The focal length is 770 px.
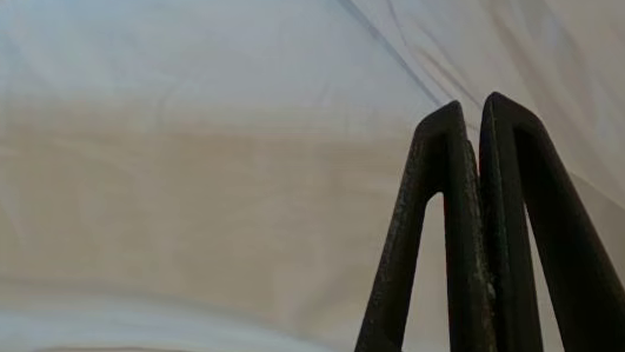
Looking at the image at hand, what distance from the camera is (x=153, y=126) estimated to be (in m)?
0.504

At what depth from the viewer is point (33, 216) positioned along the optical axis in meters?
0.592

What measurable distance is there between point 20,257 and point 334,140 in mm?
300

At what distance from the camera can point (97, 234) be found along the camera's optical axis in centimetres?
58.9

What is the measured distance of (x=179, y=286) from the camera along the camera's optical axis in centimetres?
60.6

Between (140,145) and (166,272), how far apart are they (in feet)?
0.406

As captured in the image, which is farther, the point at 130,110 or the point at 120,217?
the point at 120,217

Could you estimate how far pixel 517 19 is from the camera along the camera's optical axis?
370mm

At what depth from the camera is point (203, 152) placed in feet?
1.656

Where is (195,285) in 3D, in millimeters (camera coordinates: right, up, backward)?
(-86, -83, -600)

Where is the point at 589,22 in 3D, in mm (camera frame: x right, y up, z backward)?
(112, 62, -299)

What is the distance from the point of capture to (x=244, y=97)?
0.484 meters

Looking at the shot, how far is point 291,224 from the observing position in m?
0.527

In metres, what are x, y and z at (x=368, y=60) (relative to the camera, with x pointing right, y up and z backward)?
(0.035, 0.070, -0.469)

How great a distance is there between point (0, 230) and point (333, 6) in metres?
0.313

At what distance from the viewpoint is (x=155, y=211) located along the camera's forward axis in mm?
554

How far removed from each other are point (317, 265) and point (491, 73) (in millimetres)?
209

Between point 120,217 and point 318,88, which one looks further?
point 120,217

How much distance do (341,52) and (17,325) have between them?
37.1 centimetres

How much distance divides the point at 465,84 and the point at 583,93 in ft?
0.278
